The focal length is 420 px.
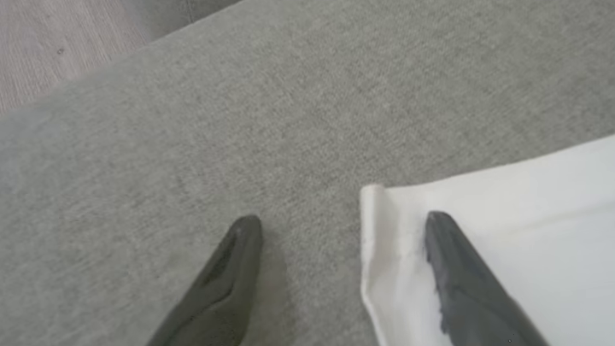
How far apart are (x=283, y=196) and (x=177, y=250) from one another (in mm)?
31

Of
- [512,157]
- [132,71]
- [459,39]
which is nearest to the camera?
[512,157]

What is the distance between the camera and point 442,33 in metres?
0.132

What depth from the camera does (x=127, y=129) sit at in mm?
136

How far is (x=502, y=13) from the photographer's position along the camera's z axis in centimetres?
13.2

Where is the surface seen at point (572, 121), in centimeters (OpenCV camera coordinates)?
(7.3, -1.4, 10.9)

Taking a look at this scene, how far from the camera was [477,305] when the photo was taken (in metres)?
0.074

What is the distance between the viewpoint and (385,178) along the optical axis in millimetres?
111

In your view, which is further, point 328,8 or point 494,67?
point 328,8

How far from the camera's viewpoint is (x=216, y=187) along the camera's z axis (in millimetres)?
120

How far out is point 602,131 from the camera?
106mm

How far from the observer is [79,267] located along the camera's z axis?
114 millimetres

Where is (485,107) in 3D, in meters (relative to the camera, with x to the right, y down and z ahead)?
(0.051, -0.019, 0.116)

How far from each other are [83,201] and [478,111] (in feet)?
0.383

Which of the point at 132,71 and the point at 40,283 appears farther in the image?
the point at 132,71

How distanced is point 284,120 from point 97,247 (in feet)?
0.206

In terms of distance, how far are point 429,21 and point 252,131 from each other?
68 mm

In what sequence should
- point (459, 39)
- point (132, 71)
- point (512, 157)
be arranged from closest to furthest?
point (512, 157) < point (459, 39) < point (132, 71)

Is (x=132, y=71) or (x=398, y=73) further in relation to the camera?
(x=132, y=71)

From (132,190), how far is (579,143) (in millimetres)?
125

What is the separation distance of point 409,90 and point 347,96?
0.019m

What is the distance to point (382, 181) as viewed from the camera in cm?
11.1

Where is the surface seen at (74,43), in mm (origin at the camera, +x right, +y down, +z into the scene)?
(-332, -186, 625)
